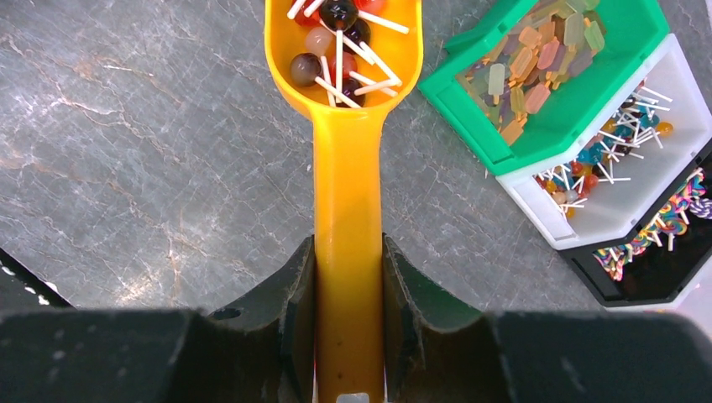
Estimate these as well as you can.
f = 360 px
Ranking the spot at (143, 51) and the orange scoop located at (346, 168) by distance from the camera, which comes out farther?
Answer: Looks like the spot at (143, 51).
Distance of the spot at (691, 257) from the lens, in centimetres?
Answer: The camera is 39.9cm from the spot at (691, 257).
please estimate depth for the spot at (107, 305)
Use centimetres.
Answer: Estimated at 30.2cm.
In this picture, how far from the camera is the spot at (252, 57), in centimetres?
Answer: It's 29.2cm away.
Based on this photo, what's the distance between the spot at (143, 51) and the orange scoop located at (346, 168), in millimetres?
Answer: approx 240mm
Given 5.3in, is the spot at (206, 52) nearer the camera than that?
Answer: No.
